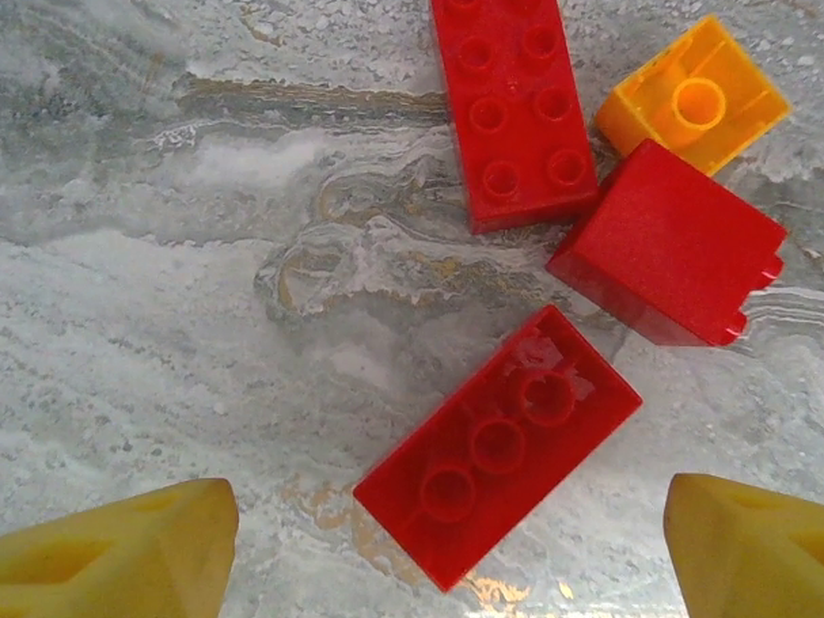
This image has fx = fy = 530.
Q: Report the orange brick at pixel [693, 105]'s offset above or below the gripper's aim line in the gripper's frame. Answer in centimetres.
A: Up 6.0 cm
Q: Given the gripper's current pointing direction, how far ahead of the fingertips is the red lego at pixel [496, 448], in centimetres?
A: 3.2 cm
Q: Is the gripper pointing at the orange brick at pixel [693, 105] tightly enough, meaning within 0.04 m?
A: No
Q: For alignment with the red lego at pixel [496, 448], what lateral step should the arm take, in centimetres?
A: Right 1.1 cm
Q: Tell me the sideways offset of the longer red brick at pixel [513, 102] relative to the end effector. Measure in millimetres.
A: Right 16 mm
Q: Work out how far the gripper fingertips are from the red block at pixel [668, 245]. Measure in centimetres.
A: 7.3 cm
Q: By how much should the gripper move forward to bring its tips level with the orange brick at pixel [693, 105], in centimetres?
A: 7.4 cm
